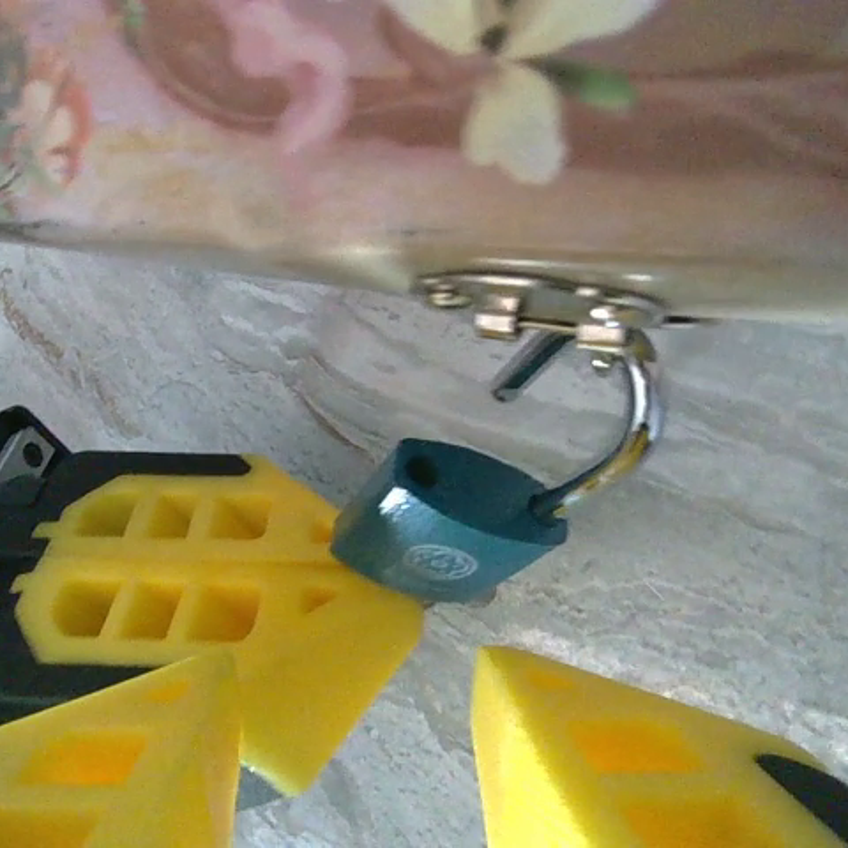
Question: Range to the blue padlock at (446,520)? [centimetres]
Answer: ~8.6 centimeters.

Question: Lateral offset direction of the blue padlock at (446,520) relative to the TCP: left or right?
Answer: Right.

